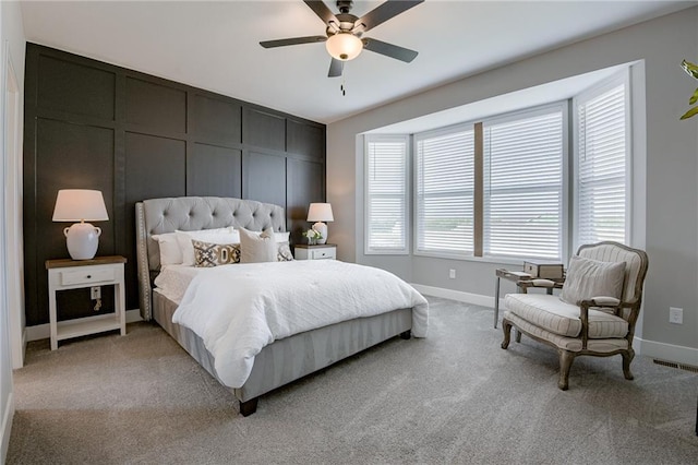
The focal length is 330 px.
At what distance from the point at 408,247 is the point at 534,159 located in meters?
2.10

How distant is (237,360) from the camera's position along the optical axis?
1800 millimetres

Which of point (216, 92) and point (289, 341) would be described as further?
point (216, 92)

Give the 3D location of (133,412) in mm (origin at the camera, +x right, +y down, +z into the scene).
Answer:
(-1273, 1060, 1927)

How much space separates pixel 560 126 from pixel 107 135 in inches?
196

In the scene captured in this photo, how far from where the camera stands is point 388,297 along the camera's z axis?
111 inches

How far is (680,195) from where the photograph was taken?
260 centimetres

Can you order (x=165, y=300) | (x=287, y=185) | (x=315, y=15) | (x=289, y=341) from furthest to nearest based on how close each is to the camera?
(x=287, y=185) > (x=165, y=300) > (x=315, y=15) > (x=289, y=341)

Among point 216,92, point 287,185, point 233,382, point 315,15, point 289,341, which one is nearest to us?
point 233,382

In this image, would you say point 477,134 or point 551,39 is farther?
point 477,134

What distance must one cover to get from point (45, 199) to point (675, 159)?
553cm

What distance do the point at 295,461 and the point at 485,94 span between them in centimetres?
384

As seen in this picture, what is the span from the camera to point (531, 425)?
182 centimetres

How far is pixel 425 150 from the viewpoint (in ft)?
16.5

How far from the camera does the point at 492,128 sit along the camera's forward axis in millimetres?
4293

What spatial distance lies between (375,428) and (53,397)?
6.72ft

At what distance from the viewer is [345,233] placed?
17.7 ft

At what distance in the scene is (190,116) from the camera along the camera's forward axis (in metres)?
4.02

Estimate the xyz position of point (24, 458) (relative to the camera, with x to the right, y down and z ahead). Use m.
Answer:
(-1.53, 1.07, 1.54)

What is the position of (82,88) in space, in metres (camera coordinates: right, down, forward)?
(-2.68, -1.44, 3.28)

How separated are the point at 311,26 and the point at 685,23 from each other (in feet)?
9.75

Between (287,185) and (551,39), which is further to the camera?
(287,185)

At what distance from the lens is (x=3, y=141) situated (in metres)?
1.80
